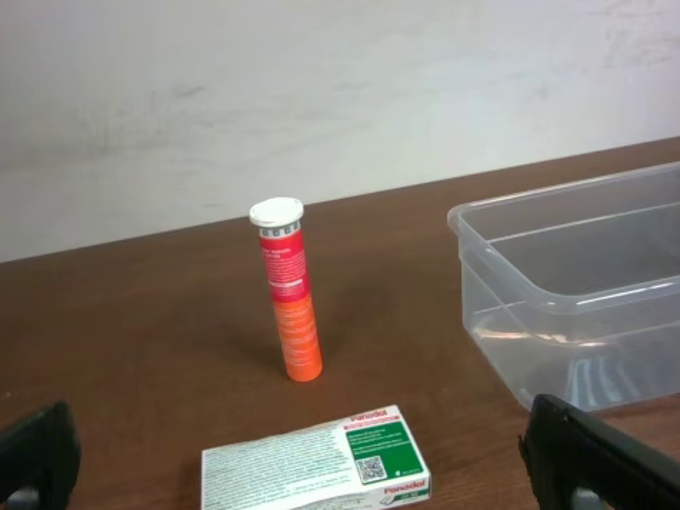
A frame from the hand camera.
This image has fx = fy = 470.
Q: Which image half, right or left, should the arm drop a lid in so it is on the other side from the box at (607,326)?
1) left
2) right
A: 1)
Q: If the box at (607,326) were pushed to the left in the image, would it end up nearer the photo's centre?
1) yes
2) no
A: 1)
